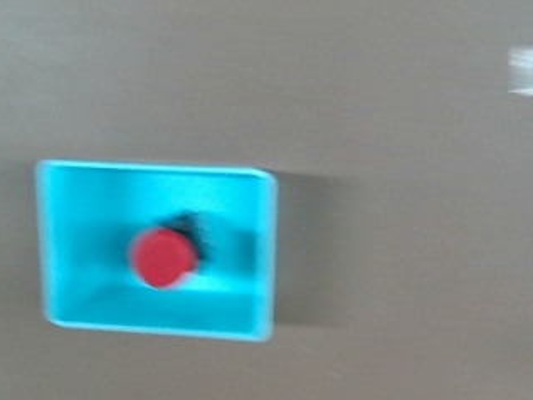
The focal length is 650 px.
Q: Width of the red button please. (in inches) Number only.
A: 1.5
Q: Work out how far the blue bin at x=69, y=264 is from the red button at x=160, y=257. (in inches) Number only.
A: 3.2
